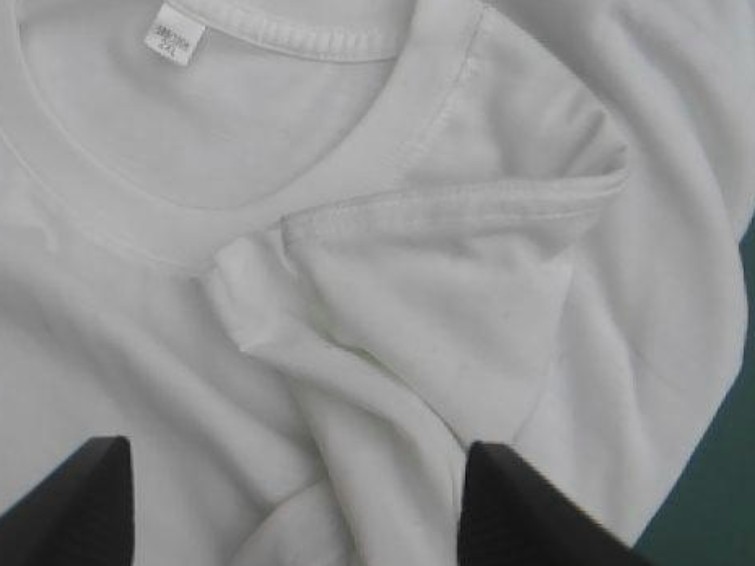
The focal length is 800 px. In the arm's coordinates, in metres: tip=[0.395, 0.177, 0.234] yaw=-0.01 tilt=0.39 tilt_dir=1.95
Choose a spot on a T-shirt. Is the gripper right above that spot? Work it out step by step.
T-shirt: at (301, 213)
Spot straight below the gripper: (352, 390)
Gap right in the picture: about -0.018 m
Gap up in the picture: about 0.055 m
Picture right, in the arm's axes = (cos(yaw), sin(yaw)) = (cos(-0.01), sin(-0.01)) = (1.000, -0.010)
Picture up, in the arm's axes = (-sin(yaw), cos(yaw)) = (0.010, 1.000)
Move = gap right * picture right + gap up * picture up = -0.018 * (1.000, -0.010) + 0.055 * (0.010, 1.000) = (-0.017, 0.055) m
New position = tip + move = (0.395, 0.177) + (-0.017, 0.055) = (0.378, 0.232) m
Distance to move = sqrt((-0.017)^2 + 0.055^2) = 0.058 m
Lined up (within 0.02 m)? 0.058 >= 0.02, so no
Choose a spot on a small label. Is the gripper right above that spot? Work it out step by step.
Small label: at (176, 34)
Spot straight below the gripper: (352, 390)
Gap right in the picture: about -0.063 m
Gap up in the picture: about 0.115 m
Picture right, in the arm's axes = (cos(yaw), sin(yaw)) = (cos(-0.01), sin(-0.01)) = (1.000, -0.010)
Picture up, in the arm's axes = (-sin(yaw), cos(yaw)) = (0.010, 1.000)
Move = gap right * picture right + gap up * picture up = -0.063 * (1.000, -0.010) + 0.115 * (0.010, 1.000) = (-0.062, 0.116) m
New position = tip + move = (0.395, 0.177) + (-0.062, 0.116) = (0.333, 0.293) m
Distance to move = sqrt((-0.062)^2 + 0.116^2) = 0.132 m
Lined up (within 0.02 m)? 0.132 >= 0.02, so no
